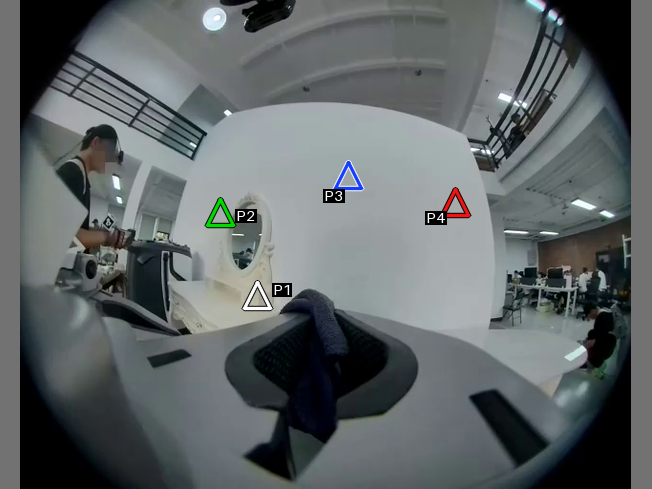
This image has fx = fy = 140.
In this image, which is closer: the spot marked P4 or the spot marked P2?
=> the spot marked P4
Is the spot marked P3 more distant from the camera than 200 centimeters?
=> nope
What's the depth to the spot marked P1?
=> 81.1 centimeters
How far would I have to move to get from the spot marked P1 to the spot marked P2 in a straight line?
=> 111.0 centimeters
